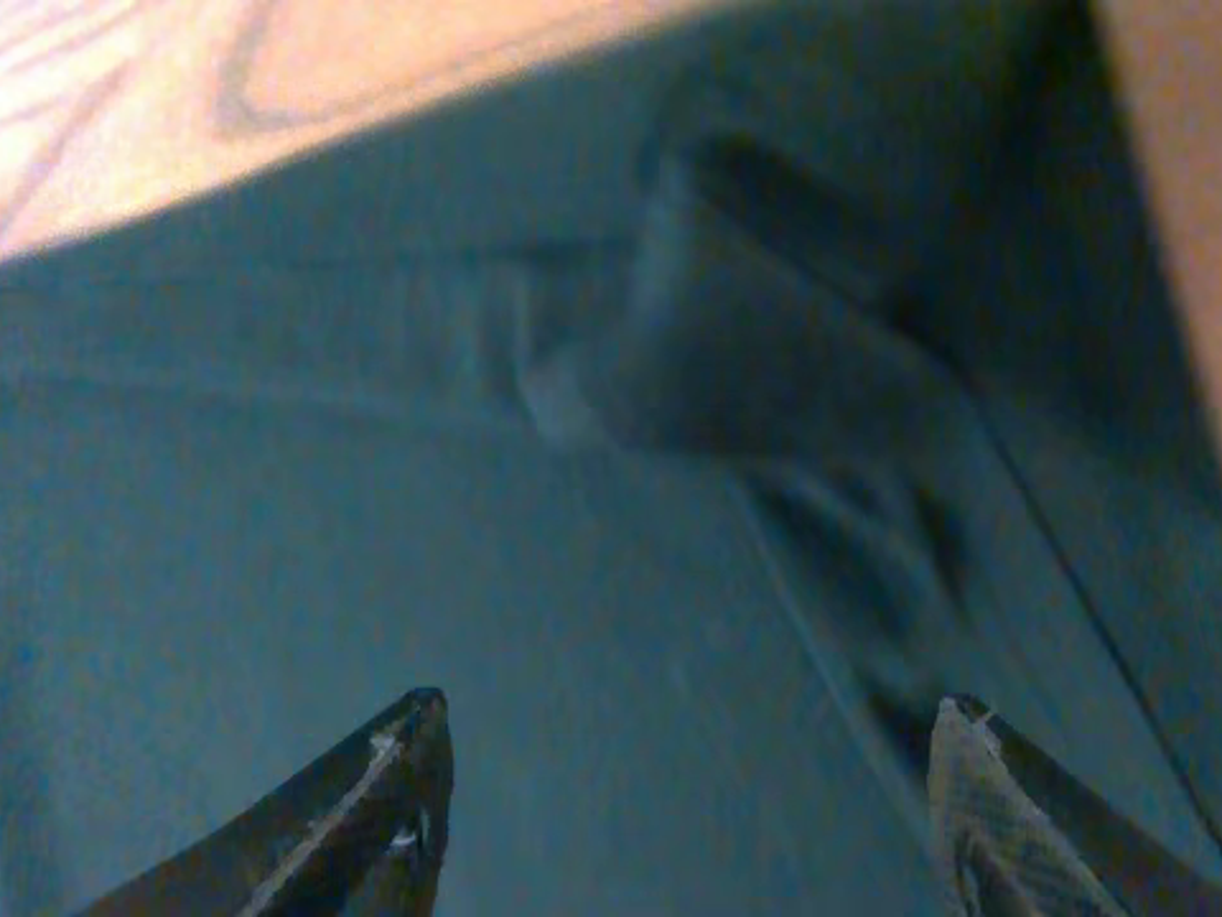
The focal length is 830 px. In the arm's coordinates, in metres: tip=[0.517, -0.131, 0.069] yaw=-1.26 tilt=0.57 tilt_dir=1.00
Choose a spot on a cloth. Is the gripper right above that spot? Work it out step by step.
Cloth: at (515, 424)
Going straight down, the gripper lands at: (836, 630)
Error right in the image: about -0.076 m
Error up in the image: about 0.042 m
Image right, in the arm's axes = (cos(yaw), sin(yaw)) = (cos(-1.26), sin(-1.26)) = (0.306, -0.952)
Image up, in the arm's axes = (-sin(yaw), cos(yaw)) = (0.952, 0.306)
Move = error right * image right + error up * image up = -0.076 * (0.306, -0.952) + 0.042 * (0.952, 0.306) = (0.017, 0.085) m
Target = tip + move = (0.517, -0.131) + (0.017, 0.085) = (0.534, -0.046) m
Distance to move = sqrt(0.017^2 + 0.085^2) = 0.087 m
Lined up (within 0.02 m)? 0.087 >= 0.02, so no
